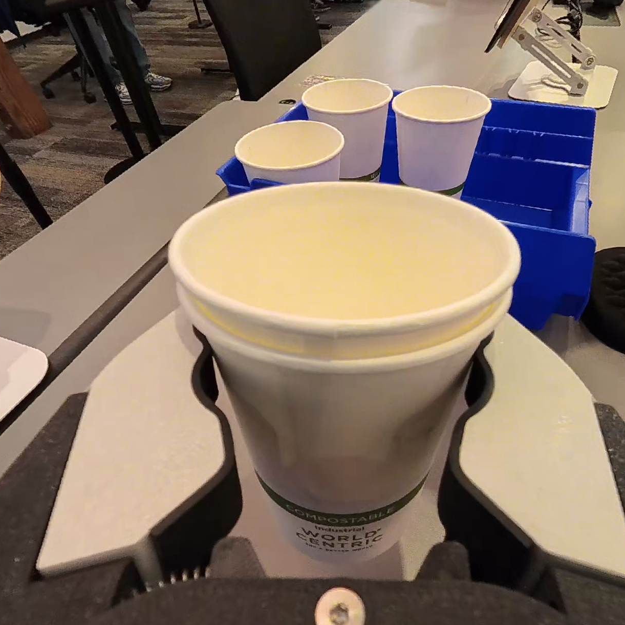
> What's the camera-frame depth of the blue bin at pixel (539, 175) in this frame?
Looks like 16.4 in.
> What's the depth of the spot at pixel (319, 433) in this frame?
Looks like 3.9 in.
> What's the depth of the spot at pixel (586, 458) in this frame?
Looks like 2.8 in.
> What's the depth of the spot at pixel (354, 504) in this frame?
Looks like 4.7 in.
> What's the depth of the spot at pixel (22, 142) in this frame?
Looks like 102.7 in.
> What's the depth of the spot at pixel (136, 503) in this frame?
Looks like 2.6 in.
